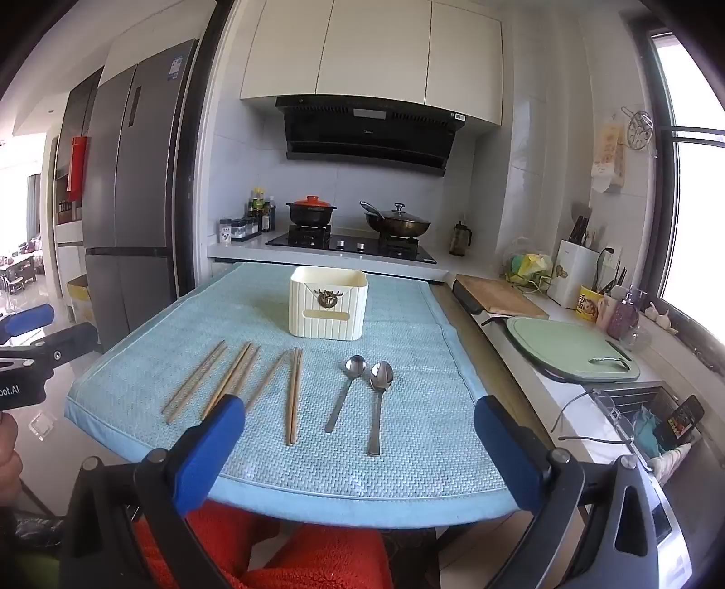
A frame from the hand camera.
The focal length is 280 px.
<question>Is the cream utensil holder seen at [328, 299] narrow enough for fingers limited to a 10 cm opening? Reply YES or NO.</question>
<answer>NO</answer>
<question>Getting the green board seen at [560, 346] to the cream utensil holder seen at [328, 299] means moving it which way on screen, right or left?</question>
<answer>left</answer>
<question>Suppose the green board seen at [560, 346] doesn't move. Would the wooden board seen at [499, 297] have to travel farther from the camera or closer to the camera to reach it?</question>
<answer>closer</answer>
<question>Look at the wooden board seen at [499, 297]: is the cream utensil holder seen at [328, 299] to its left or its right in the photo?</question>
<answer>left</answer>
